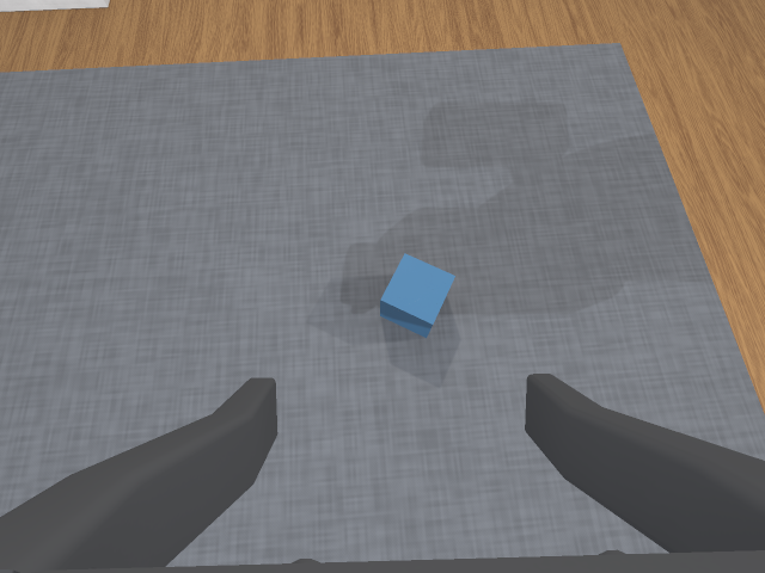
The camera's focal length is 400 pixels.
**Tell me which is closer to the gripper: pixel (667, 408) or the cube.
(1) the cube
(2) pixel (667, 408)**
1

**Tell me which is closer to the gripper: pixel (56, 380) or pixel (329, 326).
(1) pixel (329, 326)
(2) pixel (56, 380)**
1

